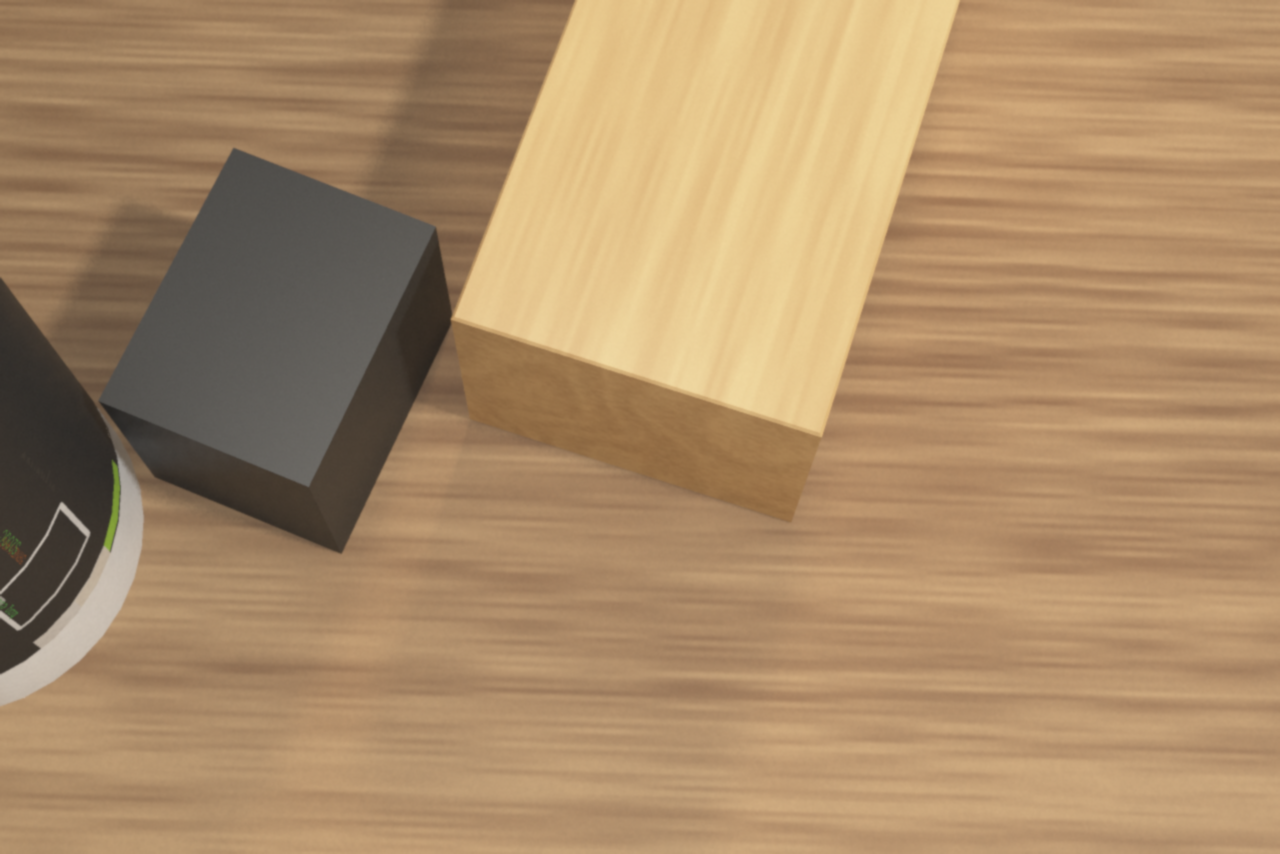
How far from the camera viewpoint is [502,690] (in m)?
0.28

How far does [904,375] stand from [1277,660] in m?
0.07

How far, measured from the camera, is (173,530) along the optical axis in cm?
29.2

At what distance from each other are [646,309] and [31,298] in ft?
0.35

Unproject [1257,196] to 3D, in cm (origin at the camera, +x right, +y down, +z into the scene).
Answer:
(10.0, -3.7, 31.3)

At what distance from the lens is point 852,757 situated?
0.928ft

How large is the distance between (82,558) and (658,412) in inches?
3.20

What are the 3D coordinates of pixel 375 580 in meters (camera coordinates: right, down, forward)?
(-0.040, 0.023, 0.290)

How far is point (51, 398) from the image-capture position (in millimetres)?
243

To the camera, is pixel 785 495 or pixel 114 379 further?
pixel 785 495

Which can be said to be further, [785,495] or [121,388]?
[785,495]

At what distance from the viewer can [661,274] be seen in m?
0.26

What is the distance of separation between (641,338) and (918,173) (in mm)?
77

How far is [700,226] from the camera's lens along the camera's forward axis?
26.3 centimetres

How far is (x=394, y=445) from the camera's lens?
29.7cm

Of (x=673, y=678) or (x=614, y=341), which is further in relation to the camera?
(x=673, y=678)

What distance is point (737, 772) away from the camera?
0.925 feet

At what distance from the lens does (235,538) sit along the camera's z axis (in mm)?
291

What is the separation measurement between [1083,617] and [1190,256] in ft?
0.21

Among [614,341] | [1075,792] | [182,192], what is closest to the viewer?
[614,341]

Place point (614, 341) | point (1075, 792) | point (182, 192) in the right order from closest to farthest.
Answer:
point (614, 341) < point (1075, 792) < point (182, 192)

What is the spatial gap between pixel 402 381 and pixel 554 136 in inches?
1.77

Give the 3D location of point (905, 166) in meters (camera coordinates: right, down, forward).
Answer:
(0.037, -0.036, 0.267)
